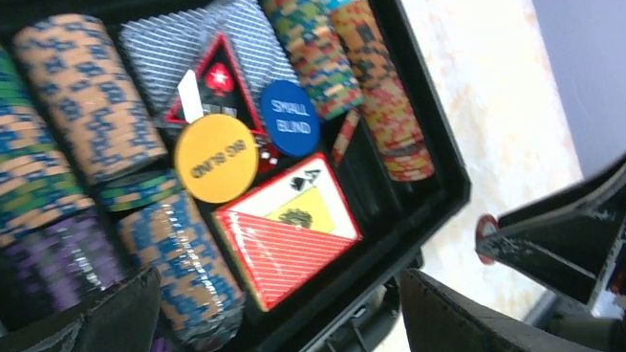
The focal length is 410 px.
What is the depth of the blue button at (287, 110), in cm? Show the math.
True span ≈ 4.9 cm
Opposite edges: (276, 80), (304, 155)
Apparent span = √((304 - 276)² + (155 - 80)²) = 80 px
Distance from the camera = focal length × true span / apparent span = 410 × 4.9 / 80 = 25.1 cm
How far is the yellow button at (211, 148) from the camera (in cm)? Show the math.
True span ≈ 4.6 cm
Opposite edges: (197, 120), (236, 196)
Apparent span = √((236 - 197)² + (196 - 120)²) = 85 px
Distance from the camera = focal length × true span / apparent span = 410 × 4.6 / 85 = 22.2 cm
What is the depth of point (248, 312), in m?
0.234
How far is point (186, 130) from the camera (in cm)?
21.0
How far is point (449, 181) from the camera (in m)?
0.334
